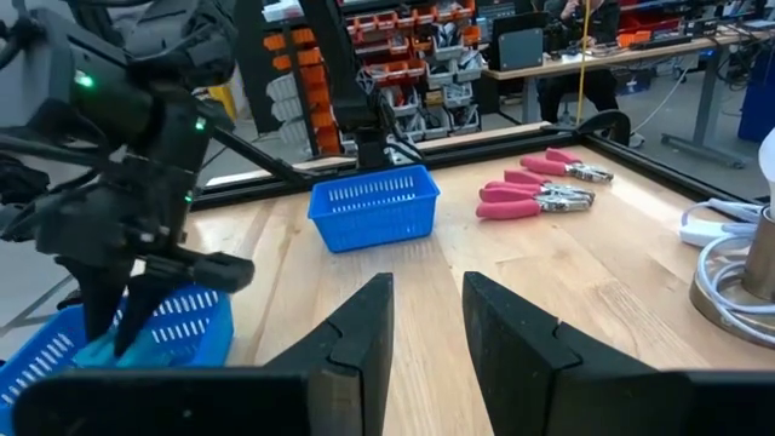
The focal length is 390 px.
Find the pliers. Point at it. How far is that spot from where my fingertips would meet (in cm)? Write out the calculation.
Where the fingertips would meet: at (427, 286), depth ~ 10.9 cm
Pliers: at (561, 162), depth ~ 57.6 cm
Forward = object depth - fingertip depth = 57.6 - 10.9 = 46.7 cm
Right of the fingertips ~ 24.2 cm
Down from the fingertips ~ -10.2 cm
Distance = sqrt(forward**2 + right**2 + down**2) = sqrt(46.7**2 + 24.2**2 + (-10.2)**2) = 53.6 cm
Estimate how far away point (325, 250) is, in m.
0.486
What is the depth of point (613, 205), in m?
0.471
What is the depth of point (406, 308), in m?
0.361
